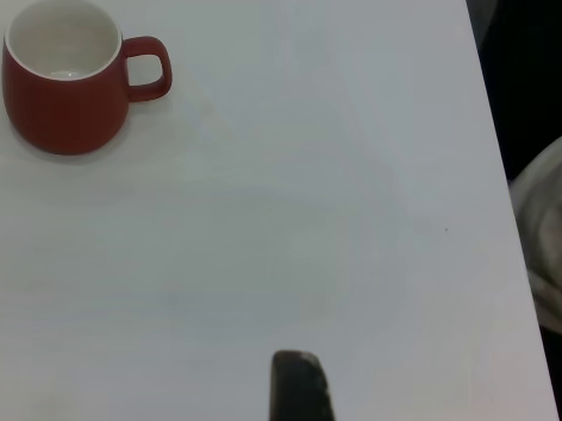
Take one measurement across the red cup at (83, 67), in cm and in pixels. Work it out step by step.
Actual size: about 11.1 cm
Edge pixels: (39, 148), (111, 17)
Apparent size = sqrt((111 - 39)^2 + (148 - 17)^2) = 149 px
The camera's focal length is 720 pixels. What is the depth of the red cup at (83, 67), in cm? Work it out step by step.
Depth = focal length * actual size / apparent size = 720 * 11.1 / 149 = 53.6 cm
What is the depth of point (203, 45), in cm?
61.1
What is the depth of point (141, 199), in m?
0.533
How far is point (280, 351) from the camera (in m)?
0.483
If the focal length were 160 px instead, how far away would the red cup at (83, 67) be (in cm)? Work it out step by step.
Depth = focal length * actual size / apparent size = 160 * 11.1 / 149 = 11.9 cm
